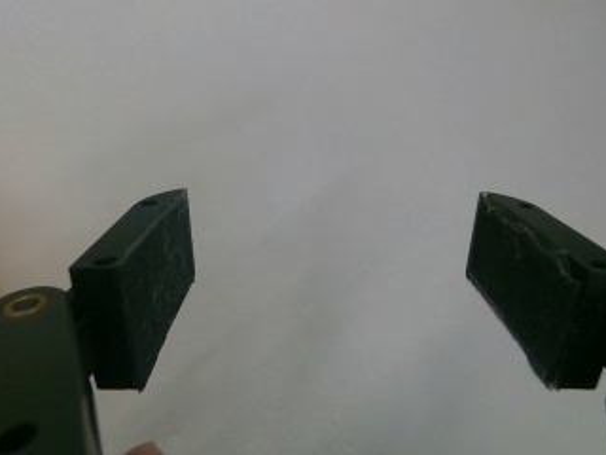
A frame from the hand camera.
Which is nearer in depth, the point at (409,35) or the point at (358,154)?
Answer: The point at (358,154)
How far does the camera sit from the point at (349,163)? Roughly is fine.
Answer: 20 centimetres
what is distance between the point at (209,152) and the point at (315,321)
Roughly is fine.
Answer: 9 centimetres
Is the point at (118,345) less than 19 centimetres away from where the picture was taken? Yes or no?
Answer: Yes
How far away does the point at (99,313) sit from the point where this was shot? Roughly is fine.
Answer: 8 centimetres
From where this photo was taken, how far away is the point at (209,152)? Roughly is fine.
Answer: 19 centimetres
